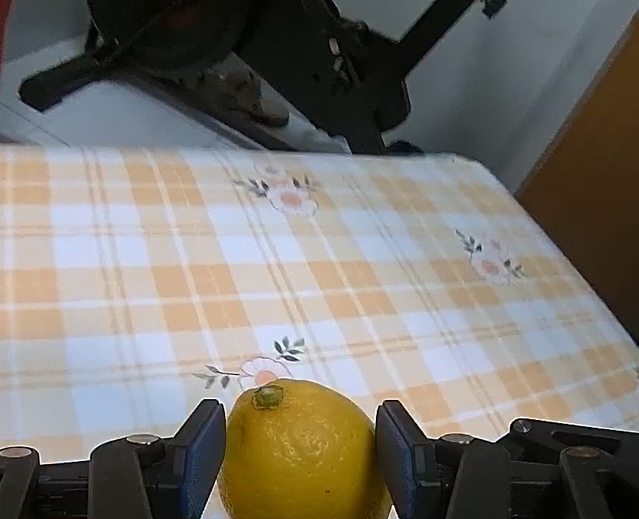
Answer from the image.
Depth check: which is nearer the camera, the surface at (490, 33) or the surface at (432, 275)?
Answer:
The surface at (432, 275)
Depth to the surface at (498, 165), please.
Answer:
Roughly 1.38 meters
Give the range difference of the surface at (51, 84) relative to the surface at (104, 337).
Answer:
Roughly 0.92 meters
How long would a straight line from the surface at (490, 33) to the surface at (432, 275) be?
Answer:
Roughly 1.02 meters
How far is the surface at (503, 67) from me, looking through this camera?
Answer:
Roughly 1.26 meters
